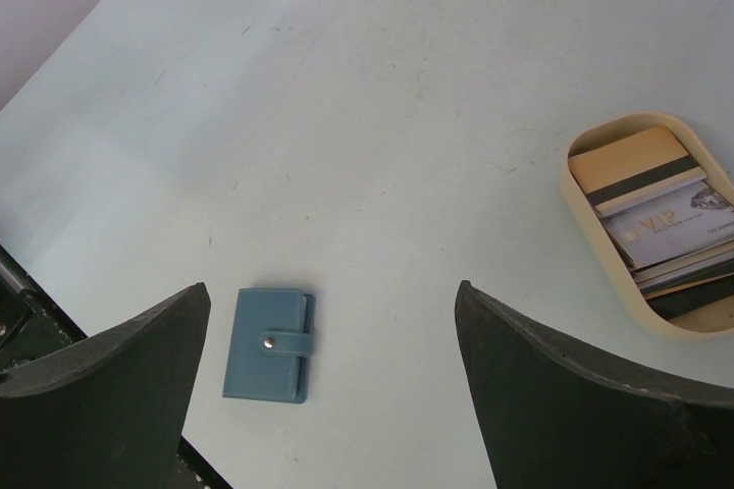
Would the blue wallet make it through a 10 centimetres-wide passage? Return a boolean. True
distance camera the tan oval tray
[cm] 33.2 centimetres.
